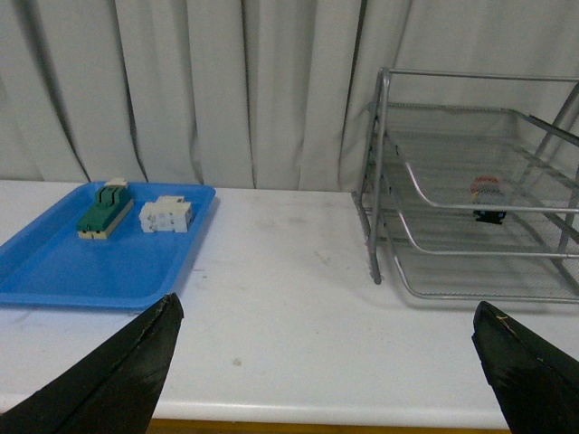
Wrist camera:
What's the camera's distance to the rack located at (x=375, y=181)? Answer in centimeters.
roughly 51.7 cm
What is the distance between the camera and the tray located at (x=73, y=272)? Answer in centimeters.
roughly 51.3 cm
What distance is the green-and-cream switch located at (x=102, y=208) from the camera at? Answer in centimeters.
roughly 61.6 cm
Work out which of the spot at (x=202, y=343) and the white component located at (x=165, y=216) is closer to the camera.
the spot at (x=202, y=343)
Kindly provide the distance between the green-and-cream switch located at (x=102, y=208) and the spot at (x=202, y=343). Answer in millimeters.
roughly 344 mm
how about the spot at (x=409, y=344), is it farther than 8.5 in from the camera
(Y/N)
Y
